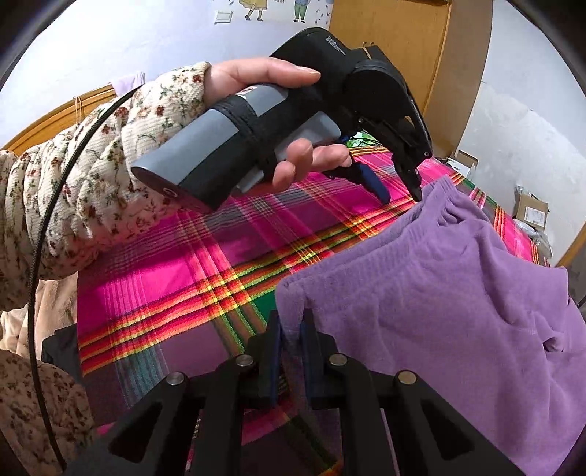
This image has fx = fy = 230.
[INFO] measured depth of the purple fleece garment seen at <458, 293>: 14.8 cm
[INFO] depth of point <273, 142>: 9.5 cm
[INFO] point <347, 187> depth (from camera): 25.5 cm
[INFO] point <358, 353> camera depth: 12.1 cm
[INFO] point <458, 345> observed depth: 12.2 cm
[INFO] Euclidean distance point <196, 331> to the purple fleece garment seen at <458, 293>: 20.0 cm
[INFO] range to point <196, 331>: 12.4 cm
